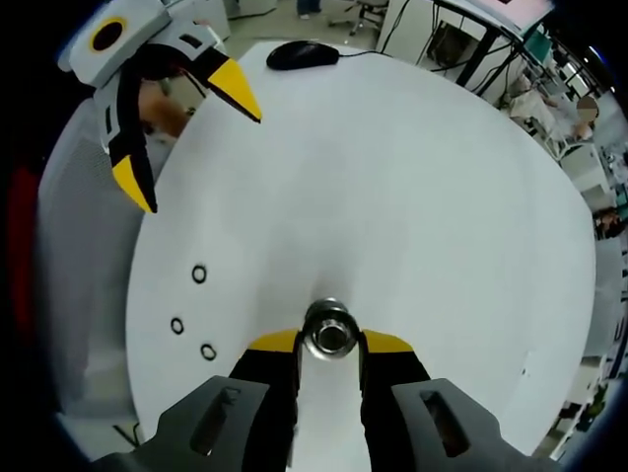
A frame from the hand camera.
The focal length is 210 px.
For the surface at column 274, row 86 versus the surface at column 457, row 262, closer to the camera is the surface at column 457, row 262.
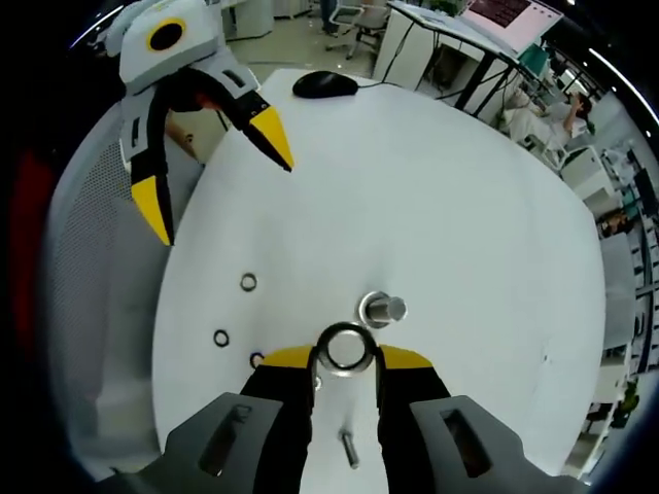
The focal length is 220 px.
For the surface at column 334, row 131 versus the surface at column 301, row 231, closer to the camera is the surface at column 301, row 231.
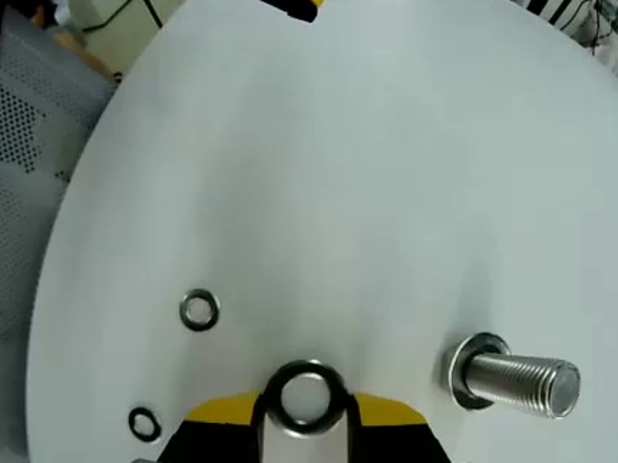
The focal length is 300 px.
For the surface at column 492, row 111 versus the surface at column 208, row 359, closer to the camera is the surface at column 208, row 359.
